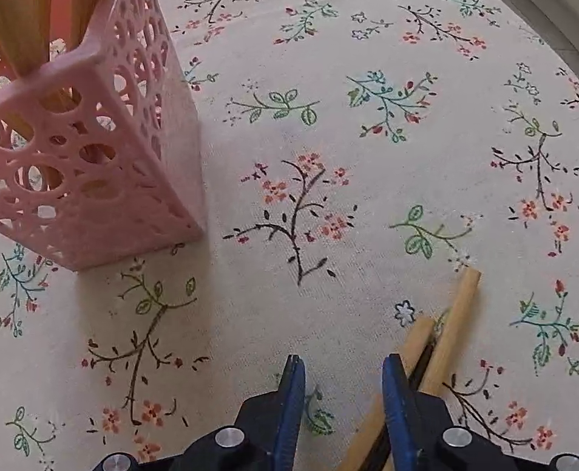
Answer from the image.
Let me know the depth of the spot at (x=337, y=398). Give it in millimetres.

I'd estimate 123 millimetres.

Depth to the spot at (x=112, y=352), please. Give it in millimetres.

It's roughly 135 millimetres from the lens.

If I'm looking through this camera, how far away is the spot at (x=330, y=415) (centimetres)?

It's 12.1 centimetres away.

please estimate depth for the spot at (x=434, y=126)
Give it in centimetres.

Looks like 16.3 centimetres.

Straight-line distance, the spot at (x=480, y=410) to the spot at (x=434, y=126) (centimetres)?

About 12.7 centimetres.

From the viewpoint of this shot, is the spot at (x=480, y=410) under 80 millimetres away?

No.

